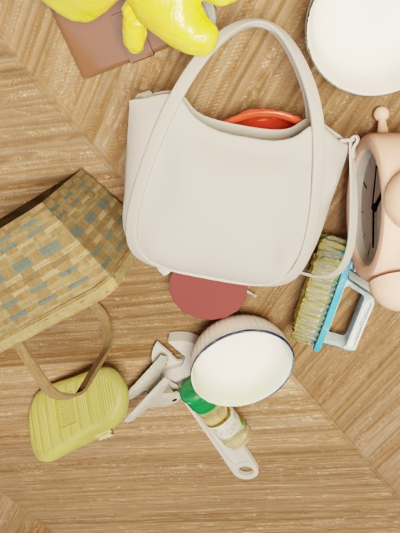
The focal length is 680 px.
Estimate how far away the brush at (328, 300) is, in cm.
72.0
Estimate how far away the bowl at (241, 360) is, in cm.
76.9
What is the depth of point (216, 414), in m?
0.806
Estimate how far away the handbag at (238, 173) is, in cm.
59.2
